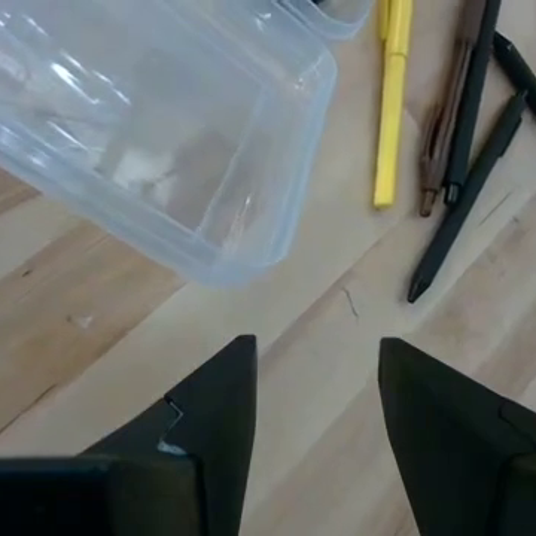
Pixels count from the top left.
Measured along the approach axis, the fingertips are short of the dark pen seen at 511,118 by 18 cm.
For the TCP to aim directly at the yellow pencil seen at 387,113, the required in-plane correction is 4 cm to the right and 5 cm up.
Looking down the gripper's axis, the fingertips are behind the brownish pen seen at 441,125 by 16 cm.
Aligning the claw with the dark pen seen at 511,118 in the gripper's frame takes 12 cm to the right and 5 cm up.
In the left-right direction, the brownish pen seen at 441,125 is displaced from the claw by 7 cm to the right.
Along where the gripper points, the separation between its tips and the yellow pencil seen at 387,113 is 15 cm.
